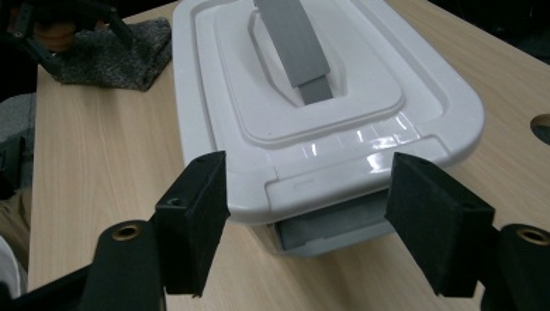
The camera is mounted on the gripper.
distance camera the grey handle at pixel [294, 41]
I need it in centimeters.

17.9

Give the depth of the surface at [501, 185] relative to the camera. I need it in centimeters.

27.7

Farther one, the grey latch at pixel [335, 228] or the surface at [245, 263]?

surface at [245, 263]

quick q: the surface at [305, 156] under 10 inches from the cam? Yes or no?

Yes.

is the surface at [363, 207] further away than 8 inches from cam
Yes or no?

No.

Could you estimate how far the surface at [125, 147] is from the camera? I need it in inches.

14.2

